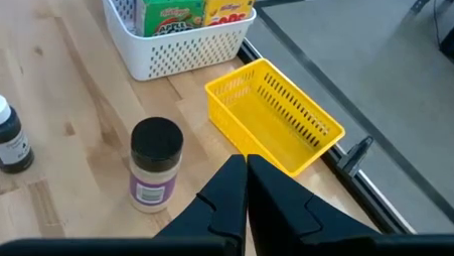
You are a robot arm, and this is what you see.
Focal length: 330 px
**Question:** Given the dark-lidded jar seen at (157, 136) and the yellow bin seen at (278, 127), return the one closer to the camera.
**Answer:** the dark-lidded jar

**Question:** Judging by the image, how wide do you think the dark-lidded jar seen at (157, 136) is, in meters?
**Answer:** 0.04 m

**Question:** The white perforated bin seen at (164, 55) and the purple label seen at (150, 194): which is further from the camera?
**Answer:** the white perforated bin

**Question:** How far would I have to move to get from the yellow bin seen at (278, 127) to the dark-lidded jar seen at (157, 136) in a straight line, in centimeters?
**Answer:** 22 cm

